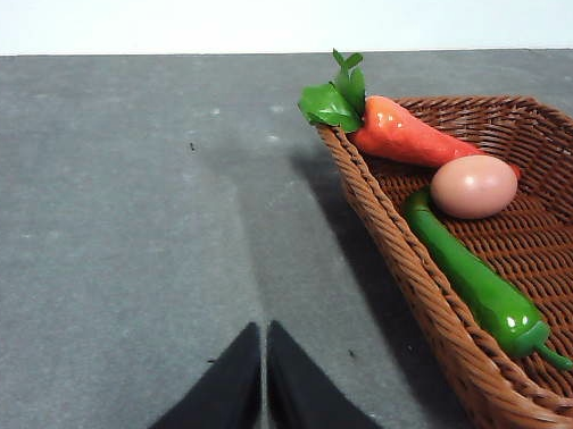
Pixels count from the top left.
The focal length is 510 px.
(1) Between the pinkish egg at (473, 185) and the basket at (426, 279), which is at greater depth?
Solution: The pinkish egg
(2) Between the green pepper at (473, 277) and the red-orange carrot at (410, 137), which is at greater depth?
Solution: The red-orange carrot
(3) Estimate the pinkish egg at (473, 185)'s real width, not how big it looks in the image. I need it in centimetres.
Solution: Approx. 5.7 centimetres
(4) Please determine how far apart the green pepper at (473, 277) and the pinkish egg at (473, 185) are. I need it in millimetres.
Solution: Approx. 99 millimetres
